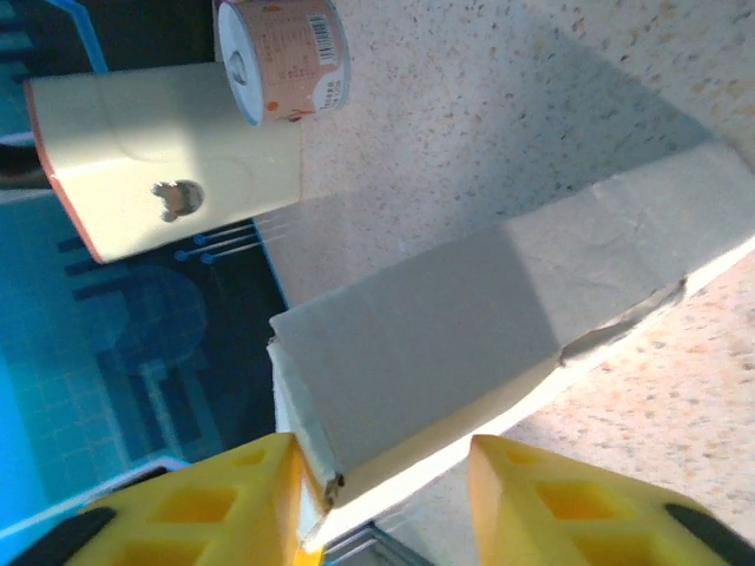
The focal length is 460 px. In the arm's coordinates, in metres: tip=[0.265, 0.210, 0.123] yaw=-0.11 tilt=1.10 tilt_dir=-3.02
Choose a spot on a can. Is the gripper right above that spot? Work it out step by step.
Can: at (284, 50)
Where the gripper would land: (729, 290)
Error right in the image ≈ -0.253 m
Error up in the image ≈ 0.027 m
Image right, in the arm's axes = (cos(yaw), sin(yaw)) = (cos(-0.11), sin(-0.11)) = (0.994, -0.110)
Image up, in the arm's axes = (-sin(yaw), cos(yaw)) = (0.110, 0.994)
Move = error right * image right + error up * image up = -0.253 * (0.994, -0.110) + 0.027 * (0.110, 0.994) = (-0.249, 0.055) m
Goal = tip + move = (0.265, 0.210) + (-0.249, 0.055) = (0.016, 0.265) m
Length of the move = sqrt((-0.249)^2 + 0.055^2) = 0.255 m
Lined up (within 0.02 m)? 0.255 >= 0.02, so no
